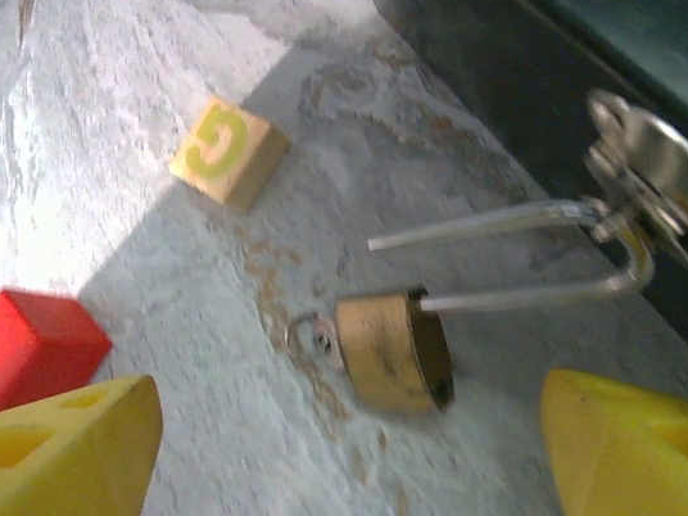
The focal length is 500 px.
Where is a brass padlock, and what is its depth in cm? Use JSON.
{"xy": [379, 339], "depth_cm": 12.3}
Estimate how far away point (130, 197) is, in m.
0.20
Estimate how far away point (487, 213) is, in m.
0.14
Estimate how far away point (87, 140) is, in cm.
21.3
